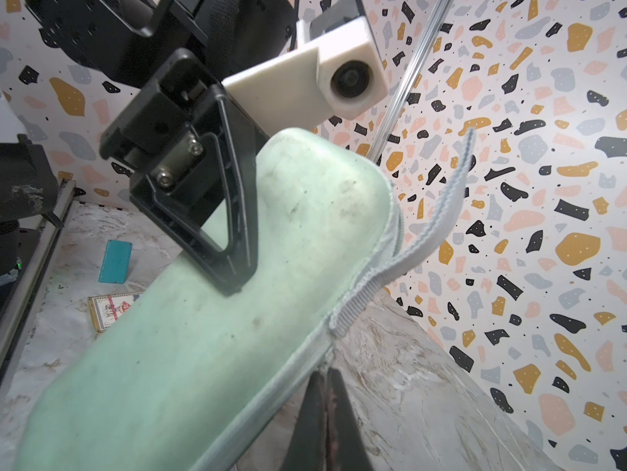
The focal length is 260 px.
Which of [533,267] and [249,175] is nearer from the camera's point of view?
[249,175]

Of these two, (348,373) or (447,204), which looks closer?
(447,204)

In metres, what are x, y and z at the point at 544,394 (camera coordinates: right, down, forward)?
(0.451, 0.289, 0.494)

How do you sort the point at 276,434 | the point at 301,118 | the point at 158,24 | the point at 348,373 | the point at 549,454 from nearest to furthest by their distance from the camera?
the point at 301,118 < the point at 158,24 < the point at 276,434 < the point at 348,373 < the point at 549,454

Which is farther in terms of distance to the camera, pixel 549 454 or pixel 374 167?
pixel 549 454

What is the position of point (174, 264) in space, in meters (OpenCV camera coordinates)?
(-0.063, 0.012, 0.123)

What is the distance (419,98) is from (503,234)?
0.457 meters

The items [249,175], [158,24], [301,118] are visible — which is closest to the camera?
[249,175]

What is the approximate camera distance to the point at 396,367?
1.600 ft

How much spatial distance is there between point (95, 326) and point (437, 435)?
477 millimetres

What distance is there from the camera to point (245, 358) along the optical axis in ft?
0.281

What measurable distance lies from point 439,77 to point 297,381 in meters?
0.898

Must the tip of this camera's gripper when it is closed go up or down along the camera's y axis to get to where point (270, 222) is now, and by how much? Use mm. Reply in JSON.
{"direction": "up", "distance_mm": 55}

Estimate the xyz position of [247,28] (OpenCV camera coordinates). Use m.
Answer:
(-0.043, -0.127, 0.175)

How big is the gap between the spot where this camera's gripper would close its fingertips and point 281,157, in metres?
0.086

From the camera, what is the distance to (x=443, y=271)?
26.59 inches

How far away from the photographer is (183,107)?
0.130 metres

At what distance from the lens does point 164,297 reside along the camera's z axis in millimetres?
118

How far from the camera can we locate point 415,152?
782mm

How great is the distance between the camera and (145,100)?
4.85 inches

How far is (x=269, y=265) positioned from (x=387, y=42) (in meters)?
0.868

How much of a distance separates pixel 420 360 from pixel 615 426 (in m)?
0.313

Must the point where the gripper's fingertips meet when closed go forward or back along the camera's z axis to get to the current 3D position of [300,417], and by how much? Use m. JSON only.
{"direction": "back", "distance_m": 0.022}

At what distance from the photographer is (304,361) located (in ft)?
0.281

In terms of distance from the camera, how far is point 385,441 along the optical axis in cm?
34.7

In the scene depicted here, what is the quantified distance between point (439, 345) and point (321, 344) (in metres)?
0.693

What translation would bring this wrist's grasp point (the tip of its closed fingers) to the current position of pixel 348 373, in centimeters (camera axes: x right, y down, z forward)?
(5.3, 15.7, 33.1)
